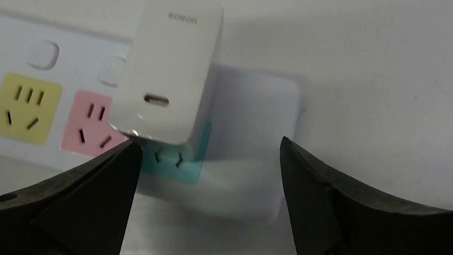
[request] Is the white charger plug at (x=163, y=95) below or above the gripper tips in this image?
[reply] above
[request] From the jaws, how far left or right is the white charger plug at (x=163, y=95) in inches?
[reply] left 0.5
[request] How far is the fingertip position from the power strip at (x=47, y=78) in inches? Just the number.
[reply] 3.7
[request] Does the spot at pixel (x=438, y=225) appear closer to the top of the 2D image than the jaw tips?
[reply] no
